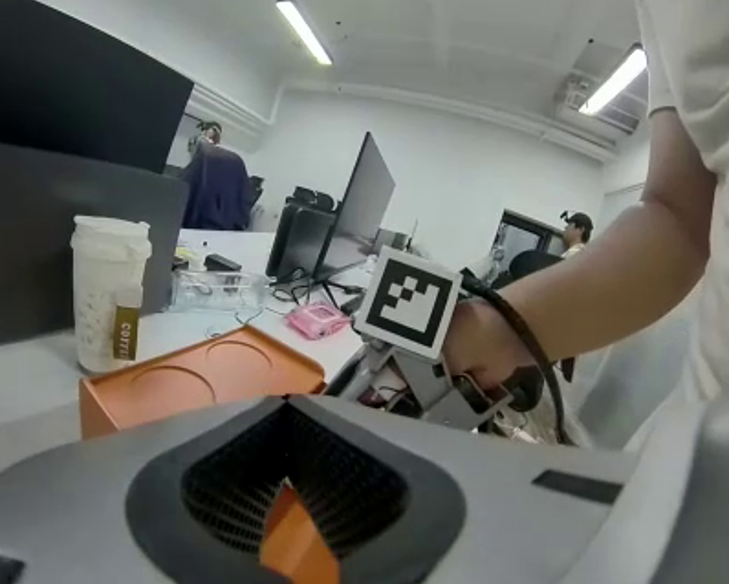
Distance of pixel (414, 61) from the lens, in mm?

3279mm

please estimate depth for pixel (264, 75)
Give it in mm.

3438mm

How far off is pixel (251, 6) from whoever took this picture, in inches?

86.1in

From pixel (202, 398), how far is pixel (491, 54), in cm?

437.0cm

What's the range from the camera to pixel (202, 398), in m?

0.232m

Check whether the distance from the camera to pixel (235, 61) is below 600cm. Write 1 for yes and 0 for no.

1

